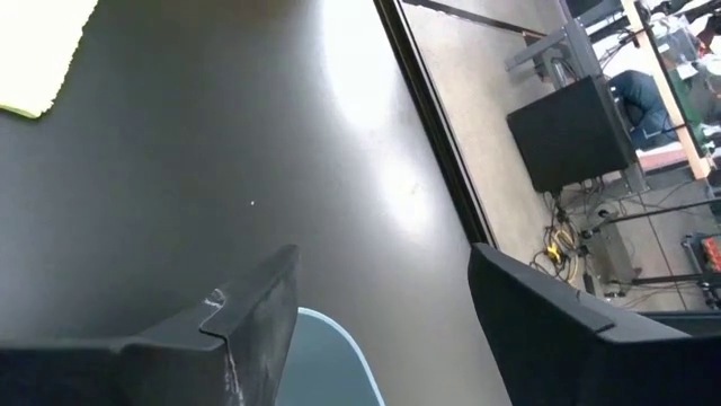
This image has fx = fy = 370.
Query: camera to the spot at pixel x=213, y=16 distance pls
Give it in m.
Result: 0.32 m
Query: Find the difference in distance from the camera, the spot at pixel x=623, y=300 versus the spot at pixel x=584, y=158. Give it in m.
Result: 0.60 m
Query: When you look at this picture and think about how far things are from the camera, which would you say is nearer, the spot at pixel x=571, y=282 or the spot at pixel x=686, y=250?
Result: the spot at pixel x=571, y=282
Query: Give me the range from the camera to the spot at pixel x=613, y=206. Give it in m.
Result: 2.98 m
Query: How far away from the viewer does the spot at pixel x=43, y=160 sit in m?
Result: 0.22 m
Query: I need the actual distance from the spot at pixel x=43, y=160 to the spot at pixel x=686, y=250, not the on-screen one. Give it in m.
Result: 4.31 m
